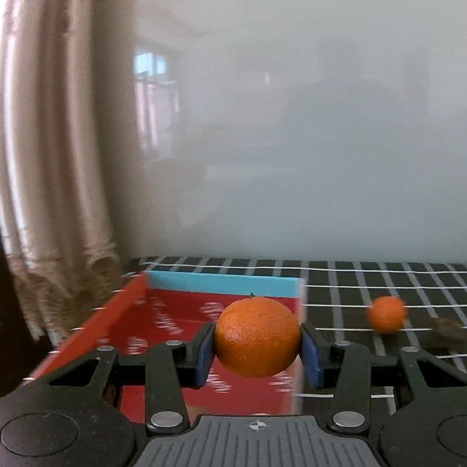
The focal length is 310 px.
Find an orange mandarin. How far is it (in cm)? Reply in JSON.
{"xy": [257, 336], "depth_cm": 11.9}
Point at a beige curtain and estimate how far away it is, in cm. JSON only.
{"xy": [47, 176], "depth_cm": 41.9}
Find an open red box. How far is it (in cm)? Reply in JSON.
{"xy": [171, 321], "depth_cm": 32.1}
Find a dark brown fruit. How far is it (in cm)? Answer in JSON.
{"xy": [446, 330], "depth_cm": 24.8}
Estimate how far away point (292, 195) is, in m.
0.469
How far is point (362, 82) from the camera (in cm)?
38.9
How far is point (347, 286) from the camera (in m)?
0.388
